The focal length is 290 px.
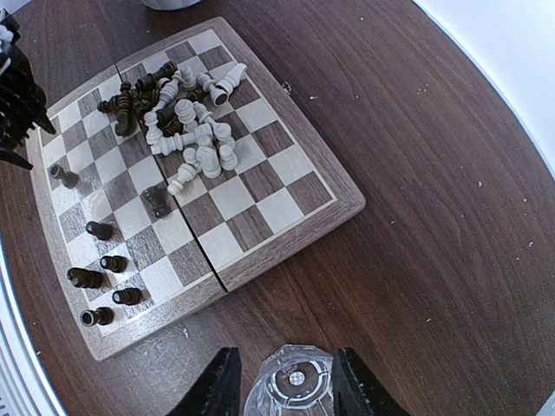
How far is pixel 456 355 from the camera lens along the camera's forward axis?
0.24 metres

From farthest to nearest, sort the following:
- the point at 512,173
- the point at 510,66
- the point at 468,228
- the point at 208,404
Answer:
the point at 510,66 → the point at 512,173 → the point at 468,228 → the point at 208,404

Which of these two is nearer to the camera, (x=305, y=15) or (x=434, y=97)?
(x=434, y=97)

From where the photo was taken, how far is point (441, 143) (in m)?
0.31

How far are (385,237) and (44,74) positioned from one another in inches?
20.01

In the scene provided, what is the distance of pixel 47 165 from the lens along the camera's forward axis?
24.6 cm

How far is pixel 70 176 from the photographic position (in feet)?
0.77

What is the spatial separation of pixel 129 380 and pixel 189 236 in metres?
0.16

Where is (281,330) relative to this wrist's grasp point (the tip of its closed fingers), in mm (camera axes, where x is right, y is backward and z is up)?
(-2, -154, -56)

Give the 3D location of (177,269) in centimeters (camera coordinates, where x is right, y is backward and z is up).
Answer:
(-8.6, -22.9, -5.3)

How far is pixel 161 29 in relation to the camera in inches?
13.11

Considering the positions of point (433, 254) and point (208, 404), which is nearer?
point (208, 404)

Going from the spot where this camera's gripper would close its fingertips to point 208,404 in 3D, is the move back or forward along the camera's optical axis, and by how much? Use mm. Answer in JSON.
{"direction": "back", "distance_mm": 32}

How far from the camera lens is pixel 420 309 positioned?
0.26m

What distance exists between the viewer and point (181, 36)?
11.73 inches

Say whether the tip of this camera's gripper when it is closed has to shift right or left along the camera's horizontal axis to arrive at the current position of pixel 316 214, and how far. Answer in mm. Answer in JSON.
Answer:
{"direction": "right", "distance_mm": 28}

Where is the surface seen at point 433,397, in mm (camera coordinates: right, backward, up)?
(157, -232, -198)

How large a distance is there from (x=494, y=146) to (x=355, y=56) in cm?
22.0

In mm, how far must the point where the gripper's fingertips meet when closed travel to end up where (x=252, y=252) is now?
149

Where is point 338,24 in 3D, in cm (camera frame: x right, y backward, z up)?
(7.9, -35.1, 25.1)

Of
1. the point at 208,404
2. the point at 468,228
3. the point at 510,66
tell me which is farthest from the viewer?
the point at 510,66

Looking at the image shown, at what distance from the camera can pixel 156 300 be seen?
0.22 m

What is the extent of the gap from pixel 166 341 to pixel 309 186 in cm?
19.2

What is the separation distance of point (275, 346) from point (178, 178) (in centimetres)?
16.9

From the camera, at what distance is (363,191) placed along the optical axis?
0.29m

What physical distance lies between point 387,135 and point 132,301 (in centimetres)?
30.0

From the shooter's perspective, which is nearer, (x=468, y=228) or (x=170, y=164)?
(x=170, y=164)
